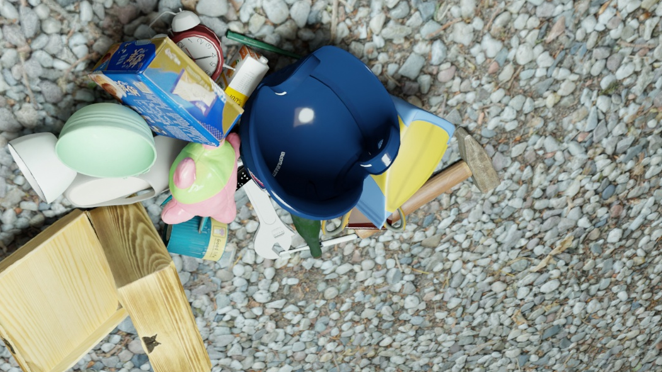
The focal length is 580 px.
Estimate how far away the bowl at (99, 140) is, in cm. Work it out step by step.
Edge pixels: (55, 145), (154, 145)
Real size: about 15.3 cm
Size in pixels = 154 - 55 = 99 px
Depth = focal length * real size / size in pixels = 580 * 15.3 / 99 = 89.6 cm
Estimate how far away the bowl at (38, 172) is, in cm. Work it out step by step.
Edge pixels: (22, 136), (58, 197)
Real size: about 11.5 cm
Size in pixels = sqrt((58 - 22)^2 + (197 - 136)^2) = 71 px
Depth = focal length * real size / size in pixels = 580 * 11.5 / 71 = 93.9 cm
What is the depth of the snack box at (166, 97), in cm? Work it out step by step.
Edge pixels: (113, 45), (224, 139)
Real size: about 21.3 cm
Size in pixels = sqrt((224 - 113)^2 + (139 - 45)^2) = 145 px
Depth = focal length * real size / size in pixels = 580 * 21.3 / 145 = 85.2 cm
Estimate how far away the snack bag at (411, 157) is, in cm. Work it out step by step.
Edge pixels: (422, 109), (379, 228)
Real size: about 21.9 cm
Size in pixels = sqrt((422 - 379)^2 + (228 - 109)^2) = 127 px
Depth = focal length * real size / size in pixels = 580 * 21.9 / 127 = 100.0 cm
